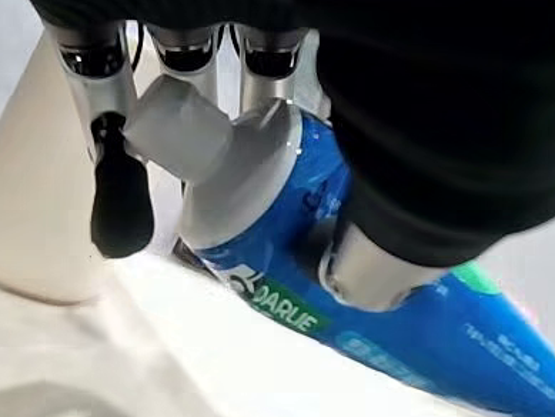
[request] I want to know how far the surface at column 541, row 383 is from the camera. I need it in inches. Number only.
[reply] 6.6
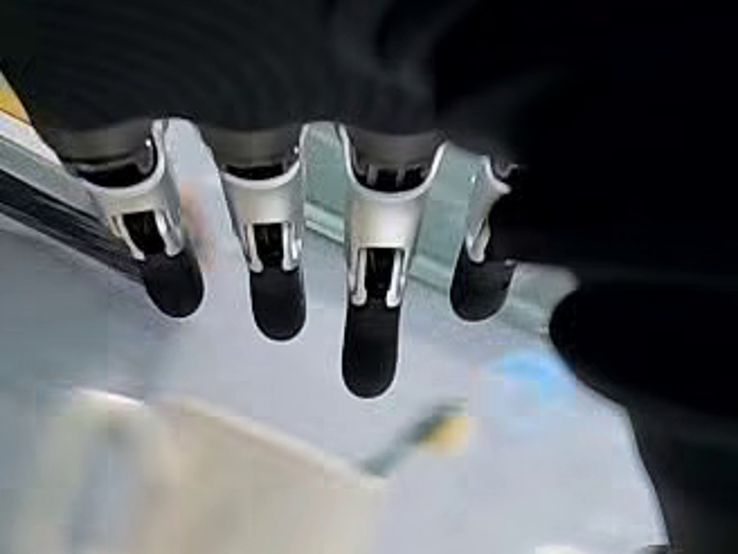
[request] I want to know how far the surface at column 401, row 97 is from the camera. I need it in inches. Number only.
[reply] 3.0
